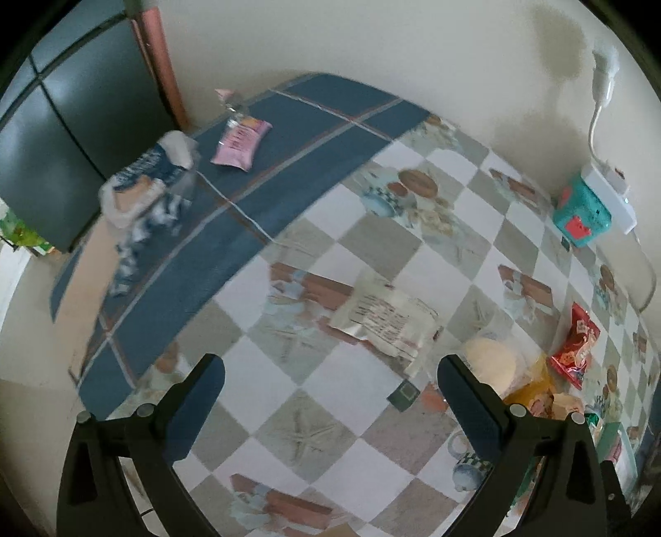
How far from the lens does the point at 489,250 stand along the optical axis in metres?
0.246

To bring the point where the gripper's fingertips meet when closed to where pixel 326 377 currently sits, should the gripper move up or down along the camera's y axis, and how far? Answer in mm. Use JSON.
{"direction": "down", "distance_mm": 42}

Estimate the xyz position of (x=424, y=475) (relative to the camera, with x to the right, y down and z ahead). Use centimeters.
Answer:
(8.2, 16.7, 16.3)

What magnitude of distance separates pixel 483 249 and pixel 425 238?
7.3 centimetres

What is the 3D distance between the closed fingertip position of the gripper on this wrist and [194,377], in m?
0.070

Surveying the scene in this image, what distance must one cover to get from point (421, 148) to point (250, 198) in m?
0.242

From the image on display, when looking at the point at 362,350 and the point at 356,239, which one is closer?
the point at 362,350

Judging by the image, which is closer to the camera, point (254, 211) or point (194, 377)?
point (194, 377)

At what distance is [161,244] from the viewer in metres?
0.245

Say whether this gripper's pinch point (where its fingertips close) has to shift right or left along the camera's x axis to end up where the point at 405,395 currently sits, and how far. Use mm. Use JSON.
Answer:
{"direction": "right", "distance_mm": 64}

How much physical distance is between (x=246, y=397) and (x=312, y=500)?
10.9 cm

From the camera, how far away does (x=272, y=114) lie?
339 mm

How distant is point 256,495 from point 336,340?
16.1 centimetres

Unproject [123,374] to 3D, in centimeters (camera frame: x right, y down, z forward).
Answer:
(-21.8, 9.5, 18.9)

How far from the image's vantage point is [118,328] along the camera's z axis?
0.207 meters

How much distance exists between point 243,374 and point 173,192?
0.204 m

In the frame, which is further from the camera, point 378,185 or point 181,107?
point 181,107

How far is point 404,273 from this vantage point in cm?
23.4

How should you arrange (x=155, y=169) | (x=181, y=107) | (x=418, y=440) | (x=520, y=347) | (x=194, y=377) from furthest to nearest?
(x=181, y=107)
(x=155, y=169)
(x=520, y=347)
(x=418, y=440)
(x=194, y=377)

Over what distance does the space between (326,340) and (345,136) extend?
27.3 cm

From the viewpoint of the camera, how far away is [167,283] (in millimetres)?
228

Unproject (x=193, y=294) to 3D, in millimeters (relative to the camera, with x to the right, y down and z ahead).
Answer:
(-134, 11, 223)

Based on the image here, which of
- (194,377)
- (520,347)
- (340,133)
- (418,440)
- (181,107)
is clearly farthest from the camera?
(181,107)

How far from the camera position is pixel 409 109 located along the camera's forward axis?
350 millimetres

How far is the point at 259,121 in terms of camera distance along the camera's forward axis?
0.295 metres

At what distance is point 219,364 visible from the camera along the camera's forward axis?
0.103m

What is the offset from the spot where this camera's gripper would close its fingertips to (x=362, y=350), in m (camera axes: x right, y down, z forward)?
(0.028, 0.021, 0.077)
